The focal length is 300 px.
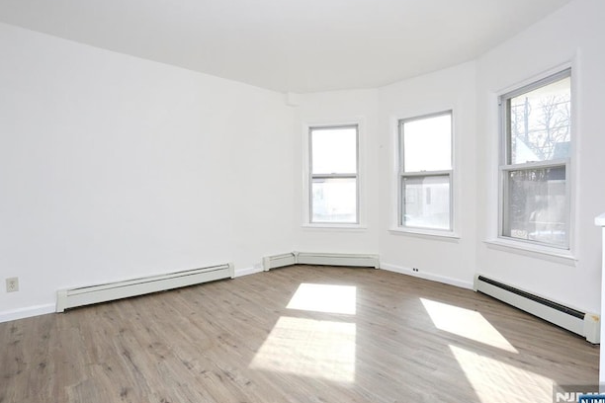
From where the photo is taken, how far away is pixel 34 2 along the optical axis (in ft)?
8.16

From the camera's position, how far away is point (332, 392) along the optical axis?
181 cm

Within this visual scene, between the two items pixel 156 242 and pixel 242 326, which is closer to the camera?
pixel 242 326

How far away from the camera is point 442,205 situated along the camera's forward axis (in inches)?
164

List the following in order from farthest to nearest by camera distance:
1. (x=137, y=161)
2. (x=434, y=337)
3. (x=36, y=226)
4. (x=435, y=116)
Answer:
(x=435, y=116) > (x=137, y=161) > (x=36, y=226) > (x=434, y=337)

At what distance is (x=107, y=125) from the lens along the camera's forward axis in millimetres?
3341

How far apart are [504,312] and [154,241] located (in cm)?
388

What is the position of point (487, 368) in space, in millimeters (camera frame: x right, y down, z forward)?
(1234, 1117, 2044)

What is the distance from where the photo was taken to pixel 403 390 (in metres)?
1.83

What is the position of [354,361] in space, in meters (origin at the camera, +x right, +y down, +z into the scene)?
(0.36, 1.12, 2.14)

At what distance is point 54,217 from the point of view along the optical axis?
10.0 feet

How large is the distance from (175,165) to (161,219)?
700 mm

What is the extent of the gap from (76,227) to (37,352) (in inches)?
50.6

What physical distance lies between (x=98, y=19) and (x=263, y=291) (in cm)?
322

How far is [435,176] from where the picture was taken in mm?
4226

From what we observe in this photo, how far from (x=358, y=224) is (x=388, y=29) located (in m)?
2.79

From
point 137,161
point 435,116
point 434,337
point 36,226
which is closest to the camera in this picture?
point 434,337

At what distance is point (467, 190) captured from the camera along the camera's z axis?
3.82m

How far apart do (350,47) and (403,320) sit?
2878mm

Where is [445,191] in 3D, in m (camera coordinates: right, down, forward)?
(1.93, -0.14, 4.14)

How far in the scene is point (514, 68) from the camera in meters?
3.19

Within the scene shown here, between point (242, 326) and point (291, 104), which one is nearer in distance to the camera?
point (242, 326)

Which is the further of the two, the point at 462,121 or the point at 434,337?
the point at 462,121
